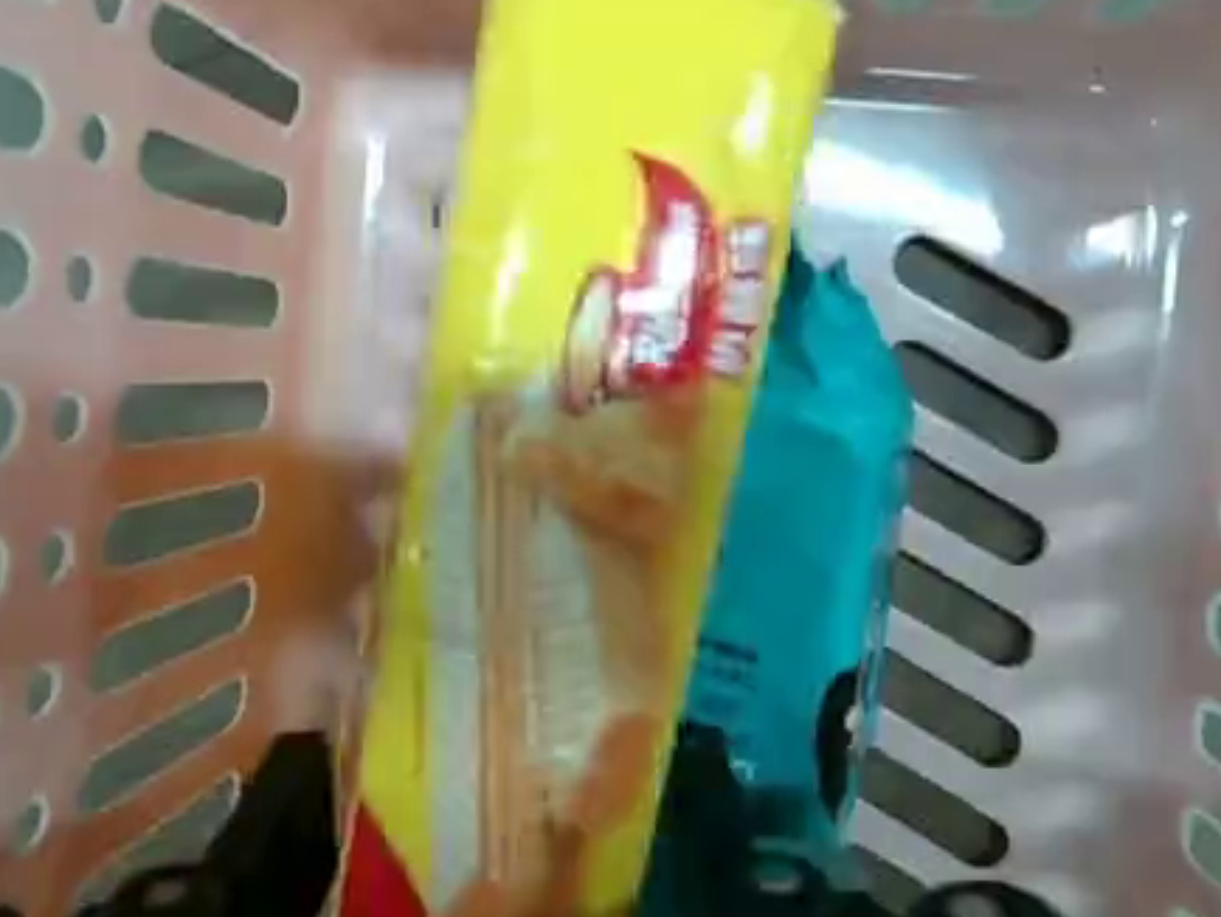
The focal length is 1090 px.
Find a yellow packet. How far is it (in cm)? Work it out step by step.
Position in the image: (595, 414)
Endpoints: (407, 466), (721, 527)
Size in the image = √((721 - 407)² + (527 - 466)²) = 320 px
Real size ≈ 3.0 cm
Distance from the camera = focal length · real size / size in the image = 1090 · 3.0 / 320 = 10.2 cm
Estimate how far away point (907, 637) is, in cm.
19.2
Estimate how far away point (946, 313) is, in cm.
19.0
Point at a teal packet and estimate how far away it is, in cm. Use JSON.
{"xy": [825, 468], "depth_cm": 14.7}
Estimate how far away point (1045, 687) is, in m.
0.190
